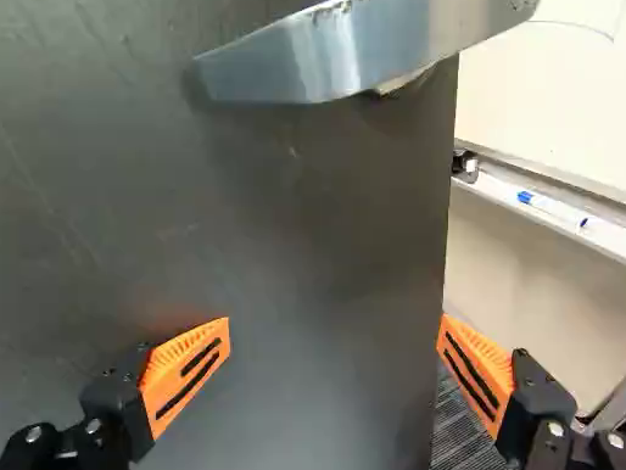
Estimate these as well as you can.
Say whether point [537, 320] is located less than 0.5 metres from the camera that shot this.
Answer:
No
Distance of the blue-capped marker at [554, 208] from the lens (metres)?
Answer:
0.497 metres
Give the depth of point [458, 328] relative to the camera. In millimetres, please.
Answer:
151 millimetres
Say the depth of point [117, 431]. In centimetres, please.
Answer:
10.0 centimetres
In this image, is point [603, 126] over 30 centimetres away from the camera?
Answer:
Yes
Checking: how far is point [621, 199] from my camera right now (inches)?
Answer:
16.7 inches
